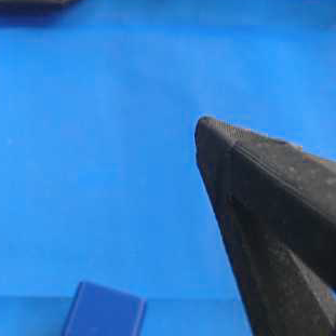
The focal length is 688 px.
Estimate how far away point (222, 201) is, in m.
0.146
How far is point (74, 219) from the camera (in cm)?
46.2
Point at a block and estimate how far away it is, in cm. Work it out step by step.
Pixel: (105, 313)
Endpoints: (70, 309), (140, 328)
Span in pixels = √((140 - 70)² + (328 - 309)²) = 73 px
Actual span ≈ 4.0 cm
Depth = focal length · actual span / span in pixels = 688 · 4.0 / 73 = 37.7 cm
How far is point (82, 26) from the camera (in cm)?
60.7
